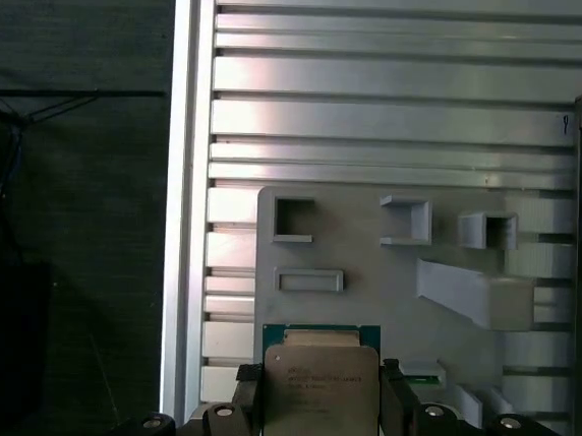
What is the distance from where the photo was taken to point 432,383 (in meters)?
0.323

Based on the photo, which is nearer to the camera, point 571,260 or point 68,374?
point 571,260

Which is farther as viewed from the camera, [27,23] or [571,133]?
[27,23]

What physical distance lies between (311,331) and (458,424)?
70 mm

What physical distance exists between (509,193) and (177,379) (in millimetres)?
342

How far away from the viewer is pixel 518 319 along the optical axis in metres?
0.210

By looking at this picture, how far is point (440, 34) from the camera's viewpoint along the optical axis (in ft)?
1.198

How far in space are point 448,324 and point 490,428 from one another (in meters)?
0.262

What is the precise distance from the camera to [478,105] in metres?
0.367

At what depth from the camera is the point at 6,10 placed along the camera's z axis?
4.153 ft

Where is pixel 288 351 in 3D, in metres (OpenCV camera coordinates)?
(-0.001, 0.050, 0.150)

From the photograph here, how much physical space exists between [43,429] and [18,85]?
1.049 metres

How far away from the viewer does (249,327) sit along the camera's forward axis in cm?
35.9

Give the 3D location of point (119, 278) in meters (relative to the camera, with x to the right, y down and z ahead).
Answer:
(-0.513, 0.183, 1.210)

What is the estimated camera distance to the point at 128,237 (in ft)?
3.991

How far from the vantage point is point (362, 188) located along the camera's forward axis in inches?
14.22
